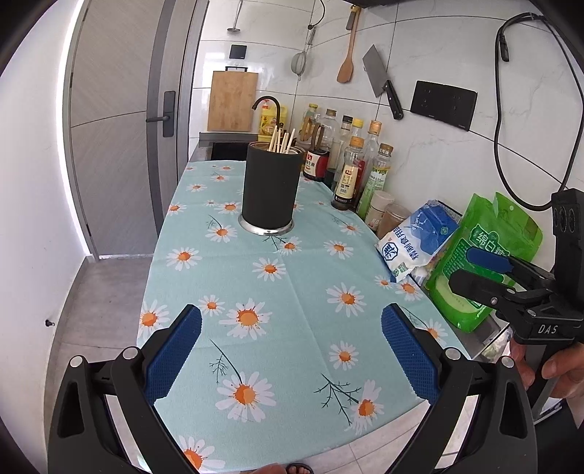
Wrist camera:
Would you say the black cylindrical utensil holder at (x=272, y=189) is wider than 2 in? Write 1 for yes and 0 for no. 1
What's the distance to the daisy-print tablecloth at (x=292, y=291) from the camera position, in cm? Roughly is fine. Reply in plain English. The daisy-print tablecloth at (x=292, y=291) has a depth from the camera of 33 cm.
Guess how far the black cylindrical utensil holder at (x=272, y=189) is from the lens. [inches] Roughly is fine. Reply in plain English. The black cylindrical utensil holder at (x=272, y=189) has a depth from the camera of 16 in.
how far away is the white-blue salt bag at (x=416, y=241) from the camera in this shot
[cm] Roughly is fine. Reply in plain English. The white-blue salt bag at (x=416, y=241) has a depth from the camera of 40 cm.
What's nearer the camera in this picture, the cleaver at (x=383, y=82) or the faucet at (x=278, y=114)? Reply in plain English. In the comparison between the cleaver at (x=383, y=82) and the faucet at (x=278, y=114), the closer to the camera is the cleaver.
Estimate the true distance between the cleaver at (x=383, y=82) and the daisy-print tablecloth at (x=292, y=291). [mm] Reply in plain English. Going straight from the cleaver at (x=383, y=82) to the daisy-print tablecloth at (x=292, y=291) covers 590 mm.
